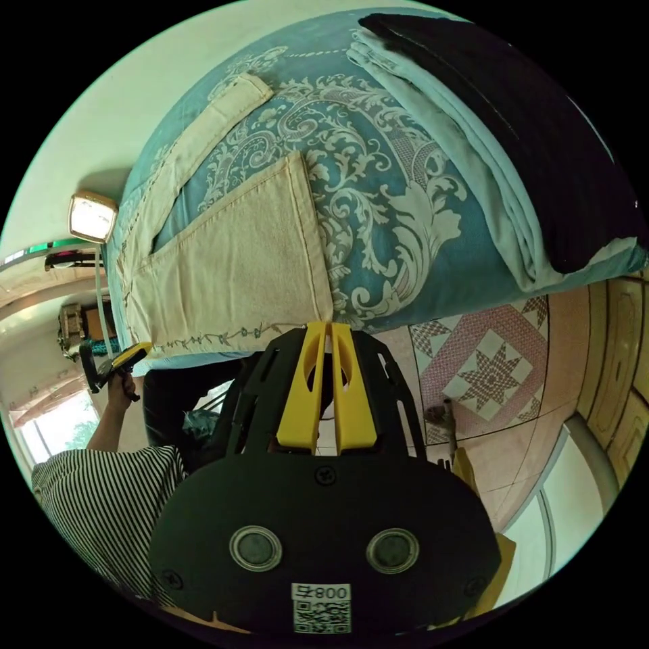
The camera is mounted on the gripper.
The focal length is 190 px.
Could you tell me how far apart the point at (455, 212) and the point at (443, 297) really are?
Approximately 8.0 centimetres.
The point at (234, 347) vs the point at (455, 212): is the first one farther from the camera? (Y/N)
Y.
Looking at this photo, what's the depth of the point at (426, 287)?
Approximately 15.8 centimetres.
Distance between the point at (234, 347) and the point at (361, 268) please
Approximately 20.7 centimetres.
